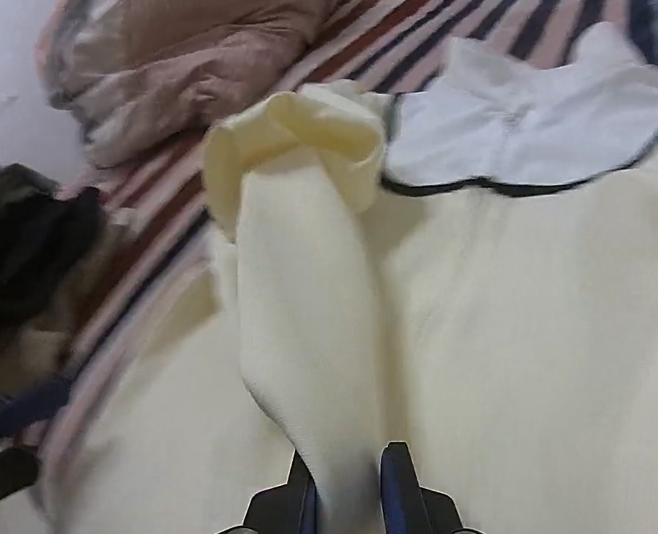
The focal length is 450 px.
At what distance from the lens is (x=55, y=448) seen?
0.260 meters

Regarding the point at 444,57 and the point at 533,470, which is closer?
the point at 533,470

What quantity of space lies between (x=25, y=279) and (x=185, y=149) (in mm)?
330

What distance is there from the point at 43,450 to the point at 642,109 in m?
0.475

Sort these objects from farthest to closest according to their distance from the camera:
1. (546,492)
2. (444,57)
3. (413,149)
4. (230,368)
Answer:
(444,57), (413,149), (230,368), (546,492)

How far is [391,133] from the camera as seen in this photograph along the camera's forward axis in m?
0.329

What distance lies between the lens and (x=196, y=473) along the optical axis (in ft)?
0.578

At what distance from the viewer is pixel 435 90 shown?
13.44 inches

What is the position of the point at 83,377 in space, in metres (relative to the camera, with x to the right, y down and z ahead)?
(-0.190, 0.078, 0.302)

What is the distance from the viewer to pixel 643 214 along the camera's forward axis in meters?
0.154

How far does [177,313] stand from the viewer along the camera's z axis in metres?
0.265

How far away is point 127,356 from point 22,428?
103 millimetres

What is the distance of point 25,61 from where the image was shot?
72.33 inches

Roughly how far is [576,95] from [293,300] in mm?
237

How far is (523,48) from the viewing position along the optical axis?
391 mm

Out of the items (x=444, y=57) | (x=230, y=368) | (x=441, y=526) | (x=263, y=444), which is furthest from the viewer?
(x=444, y=57)

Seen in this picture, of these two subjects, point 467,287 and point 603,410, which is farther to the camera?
point 467,287

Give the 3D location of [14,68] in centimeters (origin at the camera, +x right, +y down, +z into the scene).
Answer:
(-165.4, -113.7, 179.5)

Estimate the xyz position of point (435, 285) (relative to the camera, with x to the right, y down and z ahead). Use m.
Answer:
(0.047, 0.008, 0.195)

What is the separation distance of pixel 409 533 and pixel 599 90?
0.287 metres

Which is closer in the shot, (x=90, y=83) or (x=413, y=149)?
(x=413, y=149)

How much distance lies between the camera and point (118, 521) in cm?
18.5

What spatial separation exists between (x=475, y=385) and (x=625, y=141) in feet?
0.564
